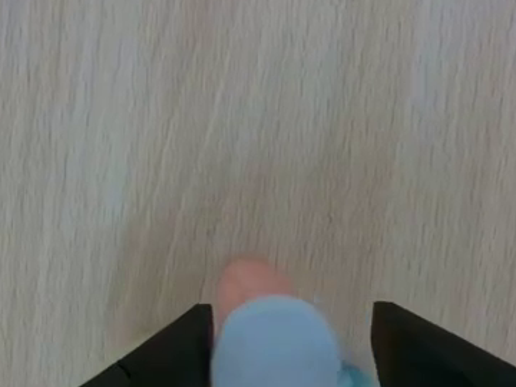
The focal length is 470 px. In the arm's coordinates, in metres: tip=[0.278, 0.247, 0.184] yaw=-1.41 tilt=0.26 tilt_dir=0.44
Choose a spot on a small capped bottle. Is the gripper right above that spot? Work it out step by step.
Small capped bottle: pixel (274, 361)
Where the gripper would land: (292, 326)
Offset right in the image ≈ -0.004 m
Offset up in the image ≈ -0.001 m
Image right, in the arm's axes = (cos(yaw), sin(yaw)) = (cos(-1.41), sin(-1.41)) = (0.160, -0.987)
Image up, in the arm's axes = (-sin(yaw), cos(yaw)) = (0.987, 0.160)
Move = offset right * image right + offset up * image up = -0.004 * (0.160, -0.987) + (-0.001) * (0.987, 0.160) = (-0.002, 0.004) m
New position = tip + move = (0.278, 0.247) + (-0.002, 0.004) = (0.276, 0.251) m
Length of the move = sqrt((-0.002)^2 + 0.004^2) = 0.004 m
Lined up (within 0.02 m)? 0.004 < 0.02, so yes
